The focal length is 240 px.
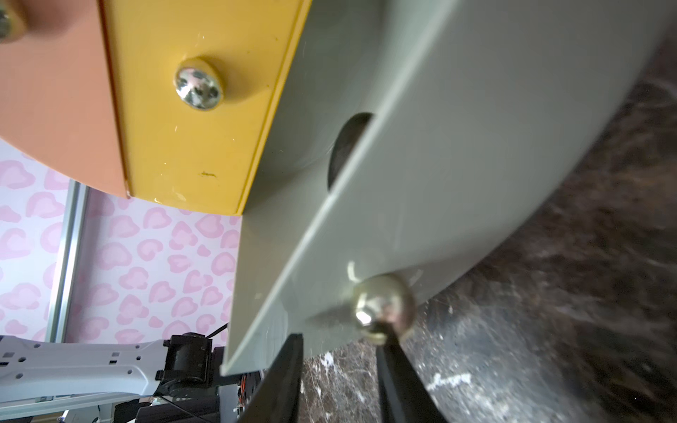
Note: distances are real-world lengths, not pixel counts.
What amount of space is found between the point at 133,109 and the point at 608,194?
0.727ft

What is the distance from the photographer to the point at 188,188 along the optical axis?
0.18 meters

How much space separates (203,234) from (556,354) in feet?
2.55

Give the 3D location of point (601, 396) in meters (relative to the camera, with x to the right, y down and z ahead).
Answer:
(0.089, 0.058, 0.079)

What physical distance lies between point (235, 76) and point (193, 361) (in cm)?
44.5

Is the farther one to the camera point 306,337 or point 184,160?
point 184,160

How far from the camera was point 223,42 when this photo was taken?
11.6 centimetres

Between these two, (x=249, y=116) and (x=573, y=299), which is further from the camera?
(x=249, y=116)

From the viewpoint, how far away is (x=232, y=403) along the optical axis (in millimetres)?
436

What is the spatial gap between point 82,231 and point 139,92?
0.70 m

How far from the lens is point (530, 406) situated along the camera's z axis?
0.310ft

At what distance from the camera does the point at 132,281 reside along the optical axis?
64.4cm

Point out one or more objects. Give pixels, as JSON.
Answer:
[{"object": "metal knob", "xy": [384, 304]}, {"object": "black case", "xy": [348, 146]}]

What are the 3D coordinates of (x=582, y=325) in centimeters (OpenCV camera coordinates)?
(9.0, 3.8, 8.6)

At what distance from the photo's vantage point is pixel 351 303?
3.44 inches

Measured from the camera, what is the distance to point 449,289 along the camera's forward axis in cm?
13.2

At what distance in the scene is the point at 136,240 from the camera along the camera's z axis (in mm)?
635
